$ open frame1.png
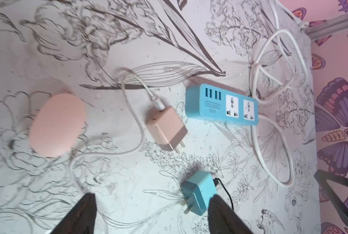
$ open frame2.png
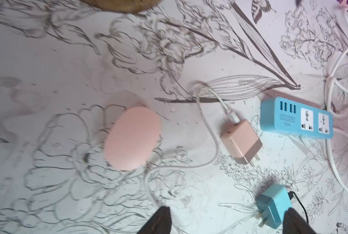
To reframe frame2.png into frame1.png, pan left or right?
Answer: right
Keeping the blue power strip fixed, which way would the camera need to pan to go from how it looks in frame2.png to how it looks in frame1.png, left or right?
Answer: right
